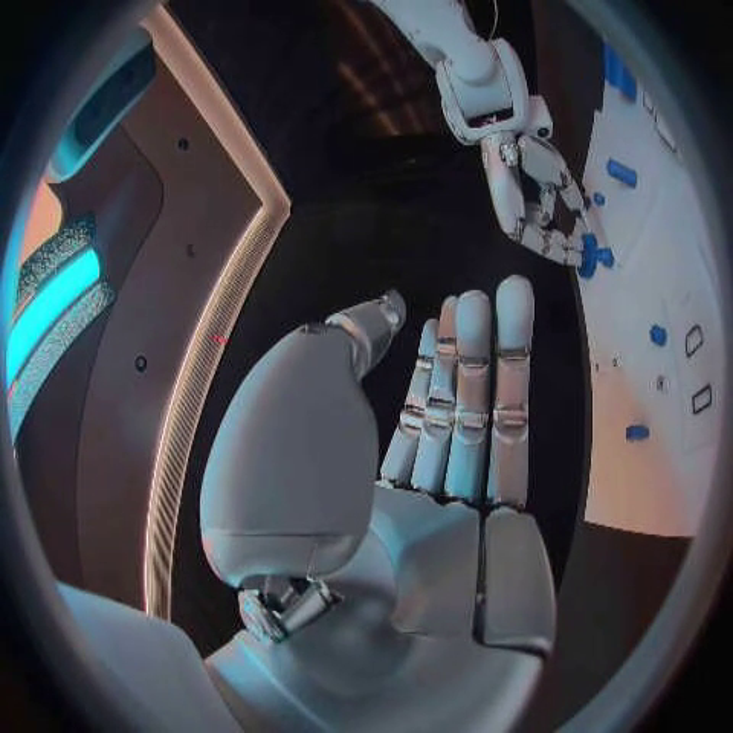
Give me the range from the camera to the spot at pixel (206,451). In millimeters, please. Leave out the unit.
850

